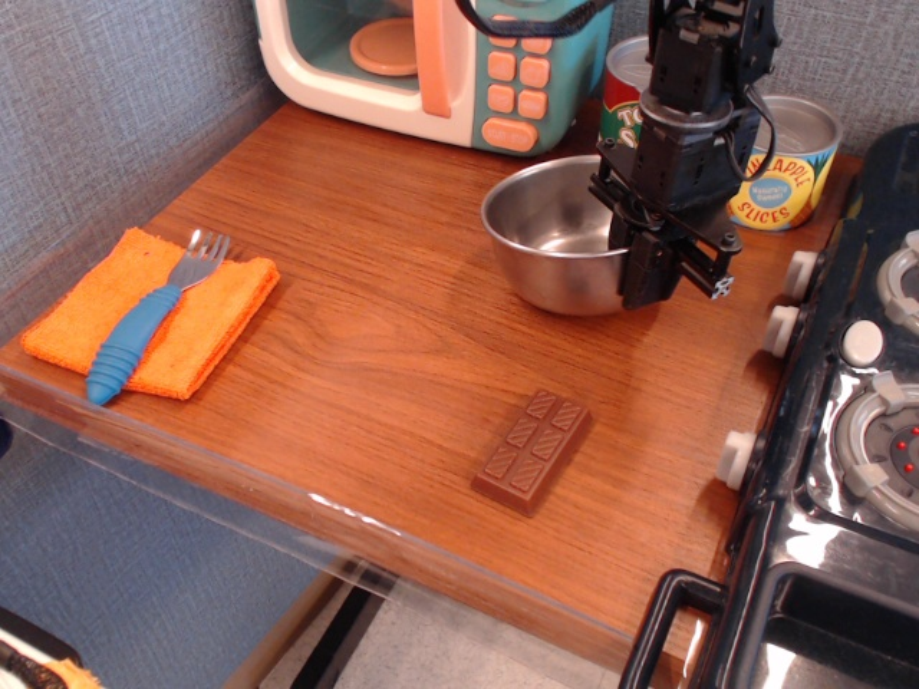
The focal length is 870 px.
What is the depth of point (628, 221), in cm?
42.6
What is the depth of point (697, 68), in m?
0.360
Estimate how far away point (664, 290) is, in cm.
44.6
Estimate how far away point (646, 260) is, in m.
0.417
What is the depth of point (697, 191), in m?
0.403
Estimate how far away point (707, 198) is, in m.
0.409
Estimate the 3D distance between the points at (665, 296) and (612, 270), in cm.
3.1
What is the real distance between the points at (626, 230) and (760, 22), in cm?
11.4
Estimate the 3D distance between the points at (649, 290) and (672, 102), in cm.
9.4
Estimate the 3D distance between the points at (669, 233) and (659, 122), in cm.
5.7
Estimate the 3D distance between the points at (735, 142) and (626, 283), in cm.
9.4
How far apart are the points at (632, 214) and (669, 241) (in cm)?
2.9
